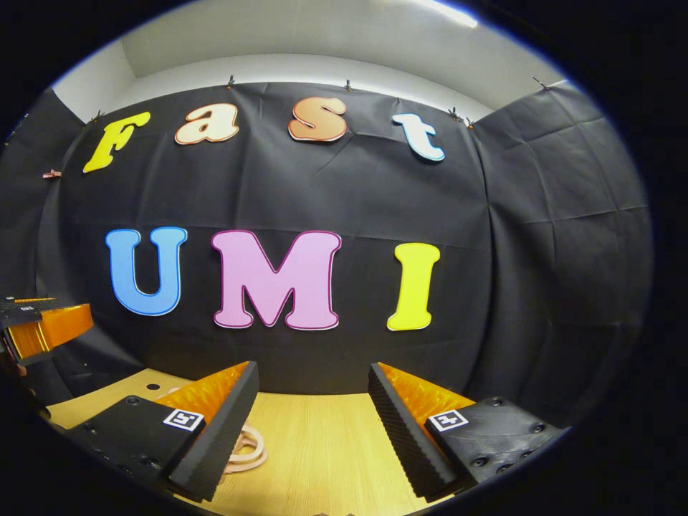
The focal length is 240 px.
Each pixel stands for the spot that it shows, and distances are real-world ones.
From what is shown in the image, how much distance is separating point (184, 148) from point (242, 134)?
0.672 feet

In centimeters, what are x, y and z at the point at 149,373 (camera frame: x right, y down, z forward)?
(-73.4, 51.6, 53.0)

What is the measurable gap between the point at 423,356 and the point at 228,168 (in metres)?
0.95

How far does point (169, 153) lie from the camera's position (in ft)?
1.69

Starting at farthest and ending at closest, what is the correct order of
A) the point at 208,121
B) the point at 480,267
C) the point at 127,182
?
the point at 480,267 → the point at 208,121 → the point at 127,182

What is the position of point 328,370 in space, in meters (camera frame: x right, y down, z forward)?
(-0.039, 0.413, 0.659)

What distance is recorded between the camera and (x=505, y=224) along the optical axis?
0.75 metres

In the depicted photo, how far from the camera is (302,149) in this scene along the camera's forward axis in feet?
2.11

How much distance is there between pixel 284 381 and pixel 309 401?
0.419 ft

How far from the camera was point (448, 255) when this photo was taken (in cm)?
72.8

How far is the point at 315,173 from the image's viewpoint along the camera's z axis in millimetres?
646

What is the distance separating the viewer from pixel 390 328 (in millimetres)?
675

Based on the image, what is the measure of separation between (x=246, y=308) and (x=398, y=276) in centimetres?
45.7

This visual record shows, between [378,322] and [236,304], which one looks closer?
[236,304]

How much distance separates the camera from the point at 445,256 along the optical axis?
2.378 feet

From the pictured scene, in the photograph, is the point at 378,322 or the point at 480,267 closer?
the point at 378,322

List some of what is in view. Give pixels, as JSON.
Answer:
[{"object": "suitcase handle", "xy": [246, 446]}]

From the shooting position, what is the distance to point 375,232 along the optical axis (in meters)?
0.67
